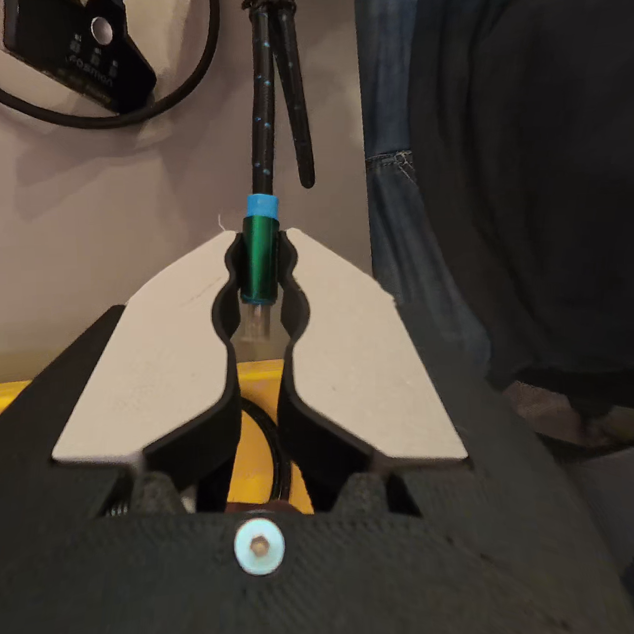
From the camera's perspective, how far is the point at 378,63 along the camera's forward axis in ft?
1.219

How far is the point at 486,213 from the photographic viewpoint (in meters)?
0.361

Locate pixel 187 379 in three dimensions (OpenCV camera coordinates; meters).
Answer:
(-0.025, 0.011, 0.075)

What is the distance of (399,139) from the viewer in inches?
14.69

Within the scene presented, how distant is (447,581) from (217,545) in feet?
0.089

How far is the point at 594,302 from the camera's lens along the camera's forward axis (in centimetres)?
37.7

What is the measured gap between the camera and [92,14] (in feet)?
0.638

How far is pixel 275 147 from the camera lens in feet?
0.992

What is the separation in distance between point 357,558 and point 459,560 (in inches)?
0.48

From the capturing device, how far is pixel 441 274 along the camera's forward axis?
0.383 meters

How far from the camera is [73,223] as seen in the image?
0.242 meters

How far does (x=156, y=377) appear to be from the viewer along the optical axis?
0.244 ft

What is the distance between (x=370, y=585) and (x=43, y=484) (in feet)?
0.154

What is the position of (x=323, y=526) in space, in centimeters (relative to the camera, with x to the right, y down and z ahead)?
(0.0, 2.6, 5.5)

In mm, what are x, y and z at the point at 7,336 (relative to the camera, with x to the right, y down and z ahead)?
(-195, 12, 230)
